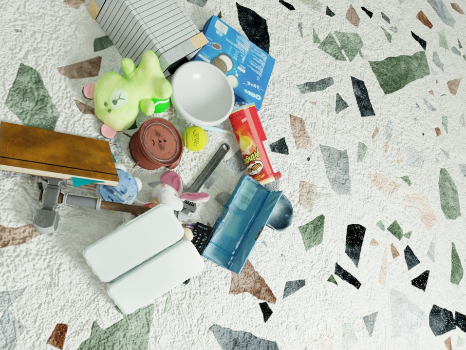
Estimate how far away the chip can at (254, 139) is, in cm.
120.8
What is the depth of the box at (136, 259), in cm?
94.0
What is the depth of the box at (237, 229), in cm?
108.2
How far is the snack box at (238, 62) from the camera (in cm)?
127.9
